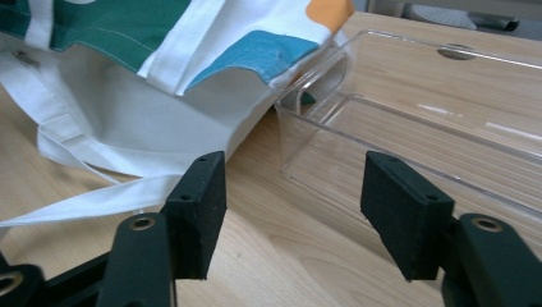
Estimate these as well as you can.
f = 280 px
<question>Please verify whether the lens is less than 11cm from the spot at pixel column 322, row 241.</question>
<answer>No.</answer>
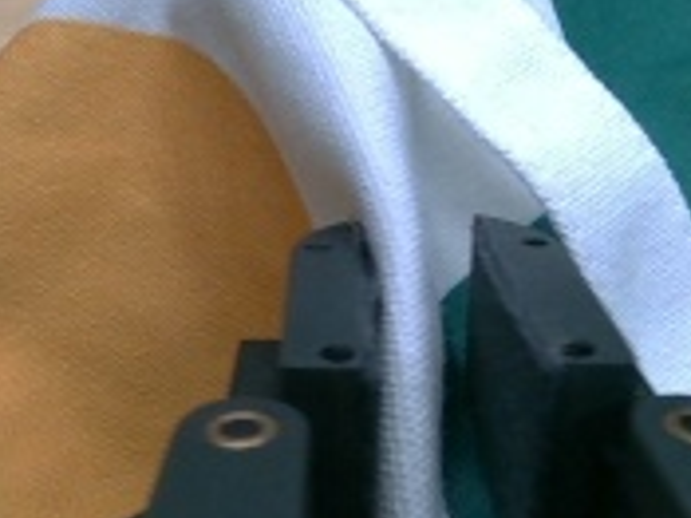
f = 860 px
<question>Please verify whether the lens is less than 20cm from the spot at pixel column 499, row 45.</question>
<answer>Yes.</answer>
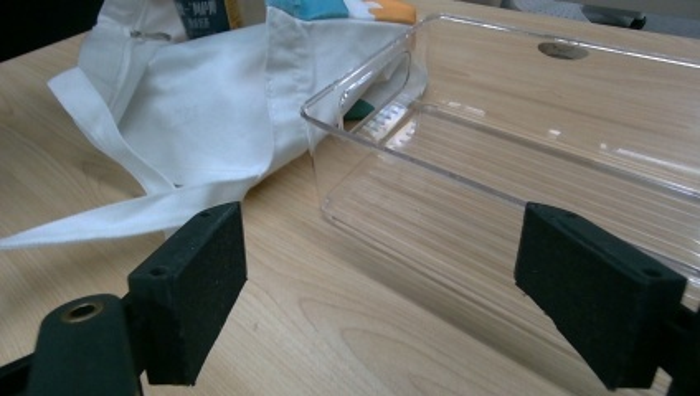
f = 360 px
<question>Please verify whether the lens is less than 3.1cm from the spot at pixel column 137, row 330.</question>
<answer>No.</answer>
